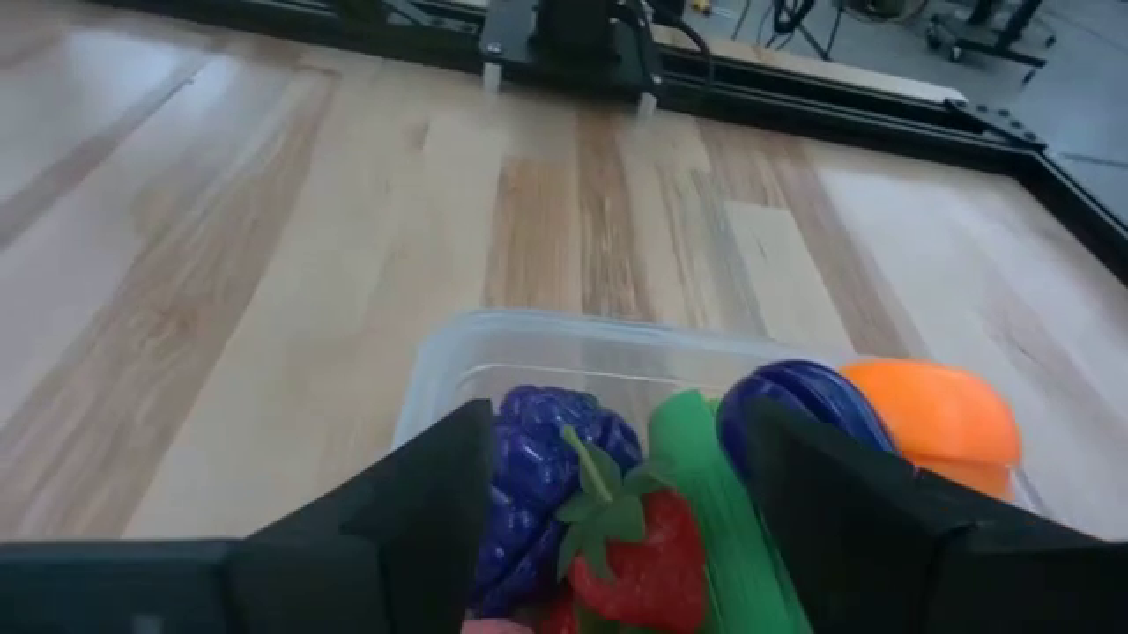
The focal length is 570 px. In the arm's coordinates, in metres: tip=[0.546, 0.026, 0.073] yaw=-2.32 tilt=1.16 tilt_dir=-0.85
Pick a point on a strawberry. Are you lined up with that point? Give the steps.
Strawberry: pixel (631, 560)
Going straight down, the gripper lands at: (577, 506)
Gap right in the image ≈ 0.010 m
Gap up in the image ≈ -0.014 m
Image right, in the arm's axes = (cos(yaw), sin(yaw)) = (cos(-2.32), sin(-2.32)) = (-0.681, -0.732)
Image up, in the arm's axes = (-sin(yaw), cos(yaw)) = (0.732, -0.681)
Move = gap right * image right + gap up * image up = 0.010 * (-0.681, -0.732) + (-0.014) * (0.732, -0.681) = (-0.017, 0.002) m
Target = tip + move = (0.546, 0.026) + (-0.017, 0.002) = (0.529, 0.028) m
Length of the move = sqrt((-0.017)^2 + 0.002^2) = 0.017 m
Lined up (within 0.02 m)? 0.017 < 0.02, so yes
